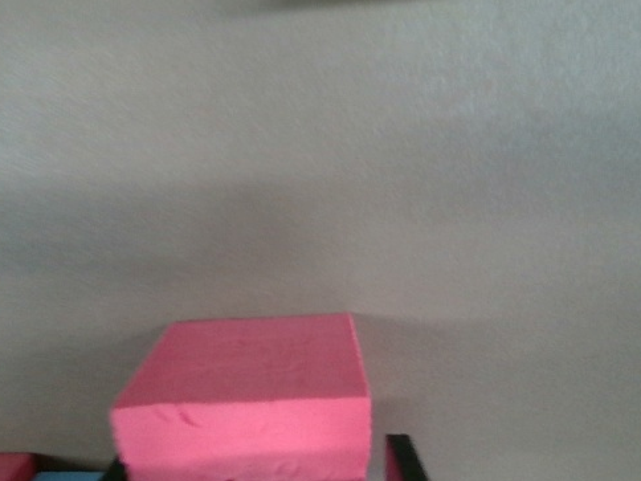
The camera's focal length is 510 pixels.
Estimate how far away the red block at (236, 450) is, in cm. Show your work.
Actual size ≈ 6.0 cm
Edges: (118, 452), (370, 448)
Size in pixels = √((370 − 118)² + (452 − 448)²) = 252 px
Distance = focal length × actual size ÷ size in pixels = 510 × 6.0 ÷ 252 = 12.1 cm
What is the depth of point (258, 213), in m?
0.166
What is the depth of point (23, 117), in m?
0.161
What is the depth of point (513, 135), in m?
0.160
